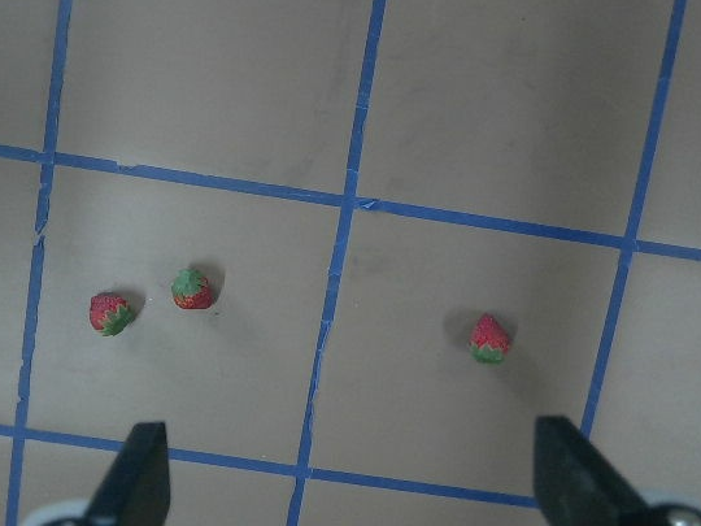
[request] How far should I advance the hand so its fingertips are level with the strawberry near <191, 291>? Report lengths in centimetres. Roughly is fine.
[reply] 31 centimetres
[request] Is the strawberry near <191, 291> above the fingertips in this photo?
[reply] Yes
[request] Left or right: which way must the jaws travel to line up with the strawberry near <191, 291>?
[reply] Left
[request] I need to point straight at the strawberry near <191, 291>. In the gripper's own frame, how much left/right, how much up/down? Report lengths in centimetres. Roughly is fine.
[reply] 10 centimetres left and 3 centimetres down
